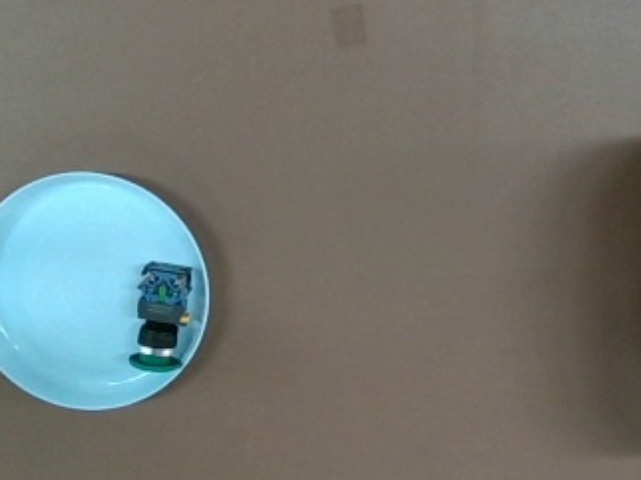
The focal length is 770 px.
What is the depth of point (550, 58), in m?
0.58
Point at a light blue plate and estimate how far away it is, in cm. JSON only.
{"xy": [60, 255], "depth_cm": 59.7}
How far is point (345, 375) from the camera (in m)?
0.61
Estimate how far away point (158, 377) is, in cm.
59.6
